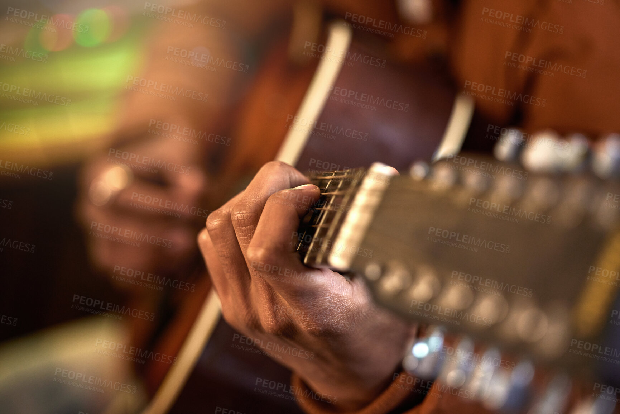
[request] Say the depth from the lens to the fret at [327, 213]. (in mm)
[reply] Looks like 200 mm.
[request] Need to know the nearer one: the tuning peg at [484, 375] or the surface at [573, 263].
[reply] Looks like the surface at [573, 263].
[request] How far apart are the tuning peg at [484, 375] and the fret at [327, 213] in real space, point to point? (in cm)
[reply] It's about 9.6 cm.
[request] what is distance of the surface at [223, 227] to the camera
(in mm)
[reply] That's 228 mm.
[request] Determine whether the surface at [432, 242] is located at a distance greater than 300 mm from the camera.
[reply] No
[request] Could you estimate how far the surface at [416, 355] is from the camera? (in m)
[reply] The camera is 0.238 m from the surface at [416, 355].
